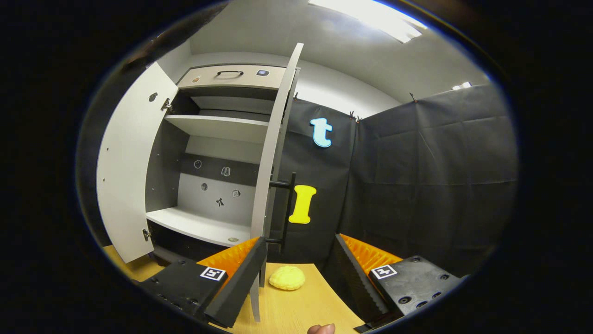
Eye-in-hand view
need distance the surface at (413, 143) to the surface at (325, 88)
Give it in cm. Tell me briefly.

Measured in 3D, the distance from the surface at (413, 143) to the surface at (325, 88) is 123.6 cm.

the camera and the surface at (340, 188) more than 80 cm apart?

Yes.

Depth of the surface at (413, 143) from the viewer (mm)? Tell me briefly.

The surface at (413, 143) is at a depth of 703 mm.

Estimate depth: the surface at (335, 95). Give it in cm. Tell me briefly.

Relative to the camera, the surface at (335, 95) sits at a depth of 149.5 cm.

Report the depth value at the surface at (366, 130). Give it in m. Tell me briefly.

The distance between the lens and the surface at (366, 130) is 1.152 m.

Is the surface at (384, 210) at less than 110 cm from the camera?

Yes.

